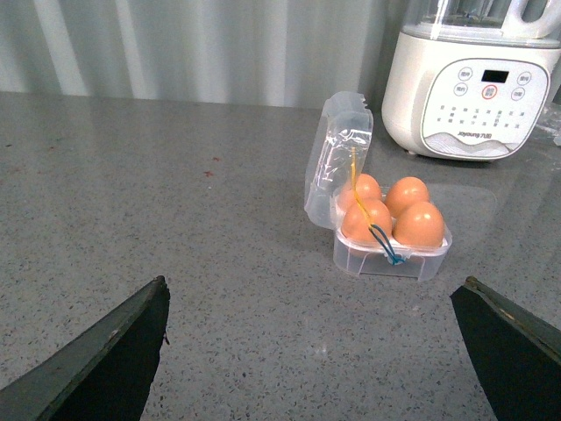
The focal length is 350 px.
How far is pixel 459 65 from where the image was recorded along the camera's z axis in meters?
0.448

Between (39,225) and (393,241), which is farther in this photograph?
(39,225)

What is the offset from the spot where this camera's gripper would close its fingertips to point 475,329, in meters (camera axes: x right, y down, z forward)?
(0.042, 0.008, -0.011)

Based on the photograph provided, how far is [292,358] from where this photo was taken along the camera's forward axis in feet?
0.777

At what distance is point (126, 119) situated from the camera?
0.646m

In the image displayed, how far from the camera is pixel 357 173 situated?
27.4 centimetres

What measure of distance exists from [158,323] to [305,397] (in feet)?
0.511

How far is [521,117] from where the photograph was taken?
1.553ft

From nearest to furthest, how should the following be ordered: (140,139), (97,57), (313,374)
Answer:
(313,374), (140,139), (97,57)

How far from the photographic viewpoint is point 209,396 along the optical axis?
0.695 ft

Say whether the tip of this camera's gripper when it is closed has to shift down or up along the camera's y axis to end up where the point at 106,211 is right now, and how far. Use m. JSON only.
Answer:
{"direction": "up", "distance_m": 0.026}

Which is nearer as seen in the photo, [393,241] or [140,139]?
[393,241]

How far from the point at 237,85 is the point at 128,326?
724 millimetres

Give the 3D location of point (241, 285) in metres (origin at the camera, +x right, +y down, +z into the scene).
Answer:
(-0.032, 0.058, 0.293)

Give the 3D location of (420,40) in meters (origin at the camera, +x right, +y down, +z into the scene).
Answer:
(0.191, -0.239, 0.473)

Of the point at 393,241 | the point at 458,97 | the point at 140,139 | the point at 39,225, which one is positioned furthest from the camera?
the point at 140,139

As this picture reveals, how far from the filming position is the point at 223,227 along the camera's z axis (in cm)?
36.3

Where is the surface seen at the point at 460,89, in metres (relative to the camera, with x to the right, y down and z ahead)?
(0.241, -0.168, 0.463)

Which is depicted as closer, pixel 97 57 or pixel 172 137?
pixel 172 137

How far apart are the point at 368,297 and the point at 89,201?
319 mm

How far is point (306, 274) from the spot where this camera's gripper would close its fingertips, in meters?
0.210

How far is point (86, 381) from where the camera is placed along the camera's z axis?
6.3 cm

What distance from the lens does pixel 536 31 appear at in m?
0.460

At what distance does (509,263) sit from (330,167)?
8.45 inches

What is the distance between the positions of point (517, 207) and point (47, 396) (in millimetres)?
508

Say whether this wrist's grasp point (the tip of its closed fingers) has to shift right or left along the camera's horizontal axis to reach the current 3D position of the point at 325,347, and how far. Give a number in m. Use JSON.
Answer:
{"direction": "right", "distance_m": 0.023}

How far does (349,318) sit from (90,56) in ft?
2.431
